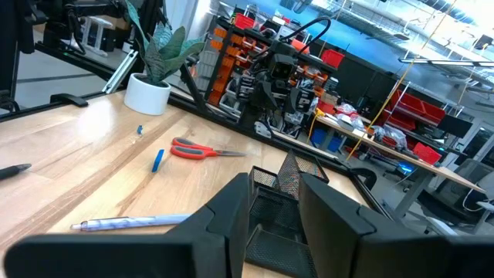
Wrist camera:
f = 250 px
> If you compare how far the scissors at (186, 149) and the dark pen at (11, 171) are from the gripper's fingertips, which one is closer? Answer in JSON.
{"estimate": "dark pen"}
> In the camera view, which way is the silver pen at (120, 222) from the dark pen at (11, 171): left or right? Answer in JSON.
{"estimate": "right"}
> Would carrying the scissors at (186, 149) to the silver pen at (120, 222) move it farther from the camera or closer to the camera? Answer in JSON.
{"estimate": "closer"}
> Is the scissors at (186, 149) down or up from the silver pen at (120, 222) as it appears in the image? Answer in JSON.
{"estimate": "up"}
